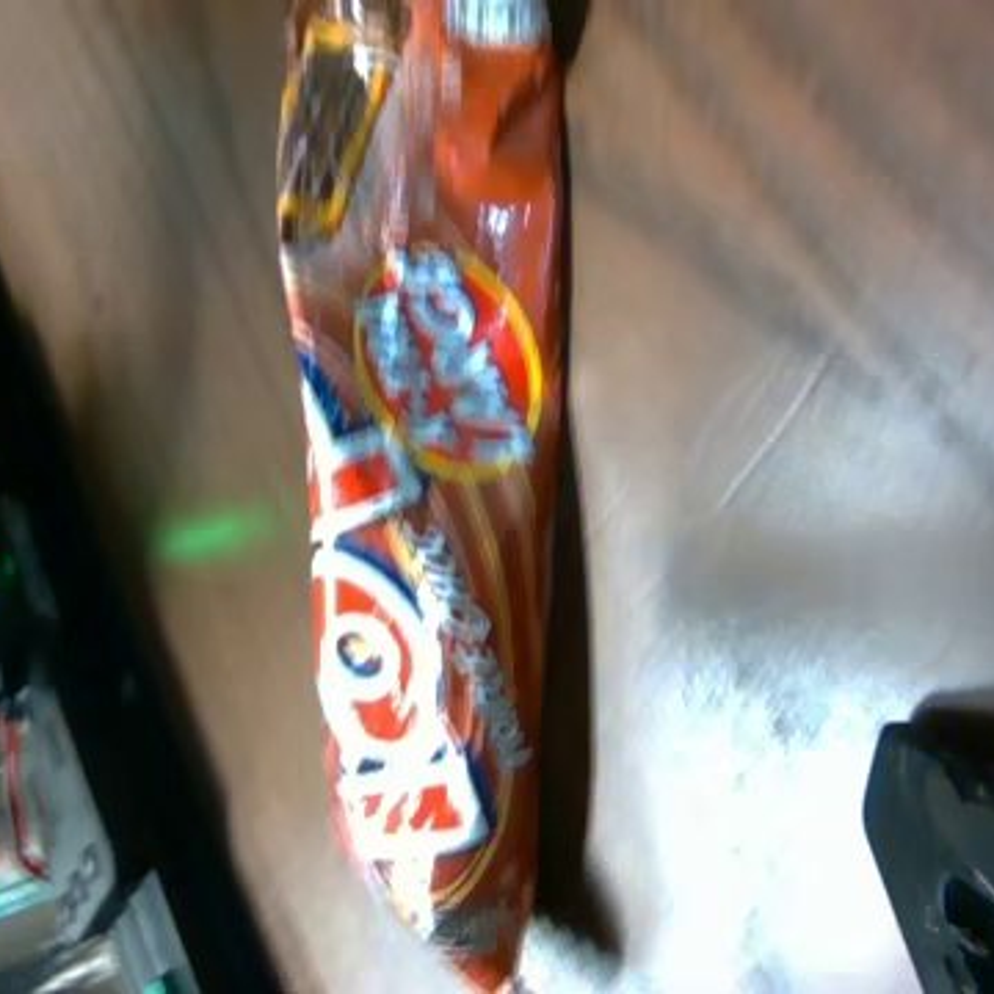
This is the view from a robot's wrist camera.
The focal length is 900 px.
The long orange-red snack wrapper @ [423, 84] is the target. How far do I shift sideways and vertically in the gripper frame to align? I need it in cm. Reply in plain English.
To line the gripper up with the long orange-red snack wrapper @ [423, 84] in its own frame, it should move 0.3 cm right and 7.1 cm up.
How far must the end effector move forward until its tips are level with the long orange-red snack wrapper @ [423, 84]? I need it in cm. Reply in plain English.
The forward offset of the long orange-red snack wrapper @ [423, 84] from the gripper's fingertips along the gripper's axis is 5.9 cm.
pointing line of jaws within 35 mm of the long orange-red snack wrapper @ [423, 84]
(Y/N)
N
